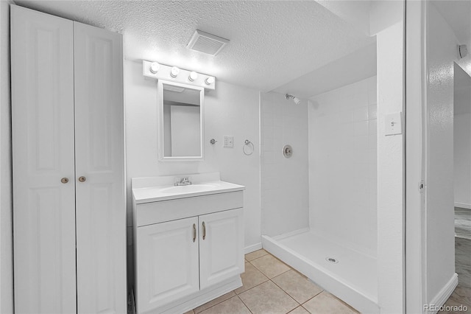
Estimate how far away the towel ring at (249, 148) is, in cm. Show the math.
Edge pixels: (248, 139), (248, 156)
Real size ~ 20.4 cm
Size in the image = 156 - 139 = 17 px
Focal length ~ 190 px
Depth = focal length * real size / size in the image = 190 * 20.4 / 17 = 228.0 cm
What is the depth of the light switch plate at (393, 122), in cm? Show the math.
Edge pixels: (393, 113), (393, 135)
Real size ~ 14.4 cm
Size in the image = 135 - 113 = 22 px
Depth = focal length * real size / size in the image = 190 * 14.4 / 22 = 124.4 cm
